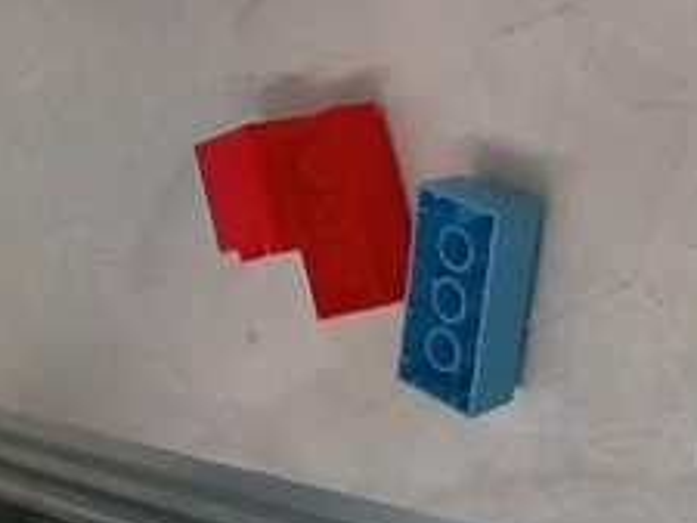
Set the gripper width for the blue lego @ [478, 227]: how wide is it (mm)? 37 mm
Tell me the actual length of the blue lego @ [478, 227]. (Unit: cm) 6.9 cm
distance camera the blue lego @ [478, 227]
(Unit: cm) 34.7 cm
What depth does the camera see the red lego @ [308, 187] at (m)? 0.388 m
